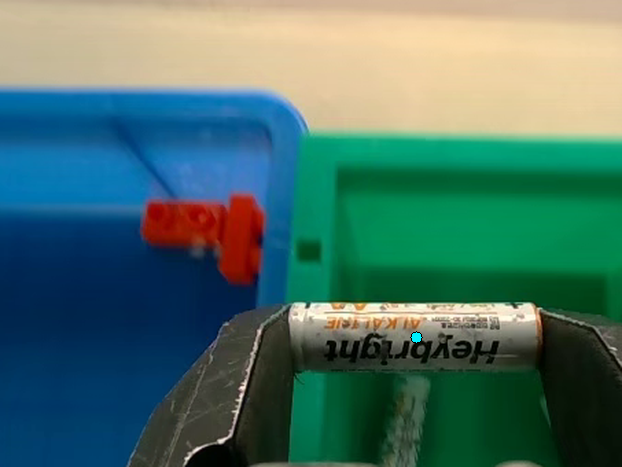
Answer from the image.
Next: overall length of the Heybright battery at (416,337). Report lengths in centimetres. 4.6 cm
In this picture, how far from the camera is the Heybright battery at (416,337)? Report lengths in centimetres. 9.8 cm
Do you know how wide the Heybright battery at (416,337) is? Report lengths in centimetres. 1.2 cm
